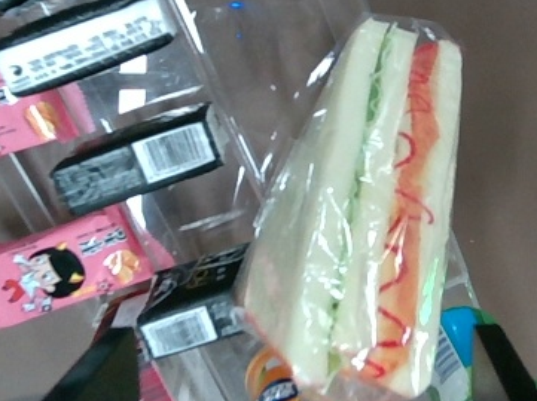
How far must you still advance to be level with the sandwich in m? Answer in a sentence. -> Along the tool axis, the sandwich sits beyond the tool tip by 0.039 m.
Tell me whether the sandwich is above or below the gripper axis in the wrist view, and how far. (Unit: m) Answer in a sentence. -> The up/down offset of the sandwich from the tool axis, in the gripper's own frame, is 0.024 m up.
Left or right: which way must the jaws travel to line up with the sandwich? Tell me briefly. -> The sandwich is positioned to the gripper's right.
